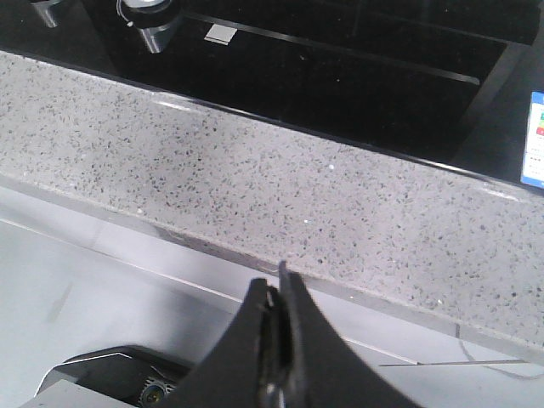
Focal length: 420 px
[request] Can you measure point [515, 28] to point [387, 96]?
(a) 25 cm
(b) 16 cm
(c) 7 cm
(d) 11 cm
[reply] d
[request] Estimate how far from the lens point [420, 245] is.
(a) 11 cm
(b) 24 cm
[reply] b
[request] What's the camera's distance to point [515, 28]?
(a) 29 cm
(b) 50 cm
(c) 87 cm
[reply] a
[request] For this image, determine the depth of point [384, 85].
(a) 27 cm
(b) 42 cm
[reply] a
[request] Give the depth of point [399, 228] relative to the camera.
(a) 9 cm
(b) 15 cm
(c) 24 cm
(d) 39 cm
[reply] c
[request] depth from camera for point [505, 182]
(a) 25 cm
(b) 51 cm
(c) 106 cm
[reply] a
